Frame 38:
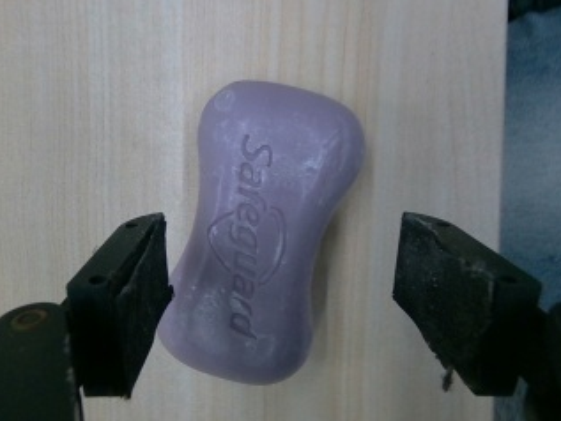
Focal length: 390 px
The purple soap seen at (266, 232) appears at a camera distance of 4.2 inches.
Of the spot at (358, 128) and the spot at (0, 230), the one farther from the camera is the spot at (0, 230).
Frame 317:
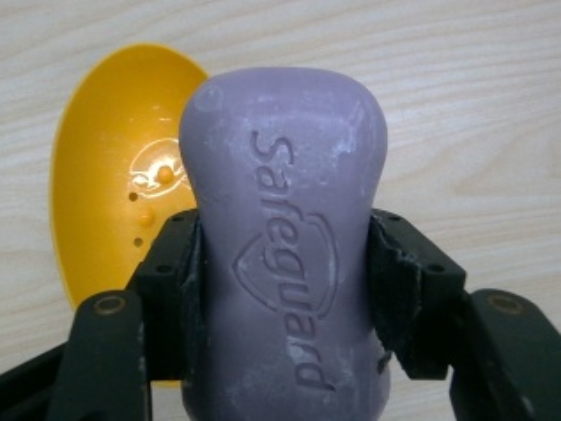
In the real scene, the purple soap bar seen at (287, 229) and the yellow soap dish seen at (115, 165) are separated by 4.6 inches, point to point.
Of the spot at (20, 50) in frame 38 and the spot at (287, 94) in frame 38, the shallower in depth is the spot at (287, 94) in frame 38.
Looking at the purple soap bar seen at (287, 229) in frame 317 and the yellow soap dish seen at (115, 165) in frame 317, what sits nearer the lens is the purple soap bar.
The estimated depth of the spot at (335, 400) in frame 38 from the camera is 5.6 inches.
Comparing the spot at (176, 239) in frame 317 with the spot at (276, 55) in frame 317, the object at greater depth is the spot at (276, 55) in frame 317.
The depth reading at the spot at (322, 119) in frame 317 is 2.7 inches.
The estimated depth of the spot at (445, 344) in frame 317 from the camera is 2.8 inches.
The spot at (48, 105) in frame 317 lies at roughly 7.4 inches from the camera.
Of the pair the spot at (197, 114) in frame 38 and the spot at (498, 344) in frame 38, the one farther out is the spot at (197, 114) in frame 38.
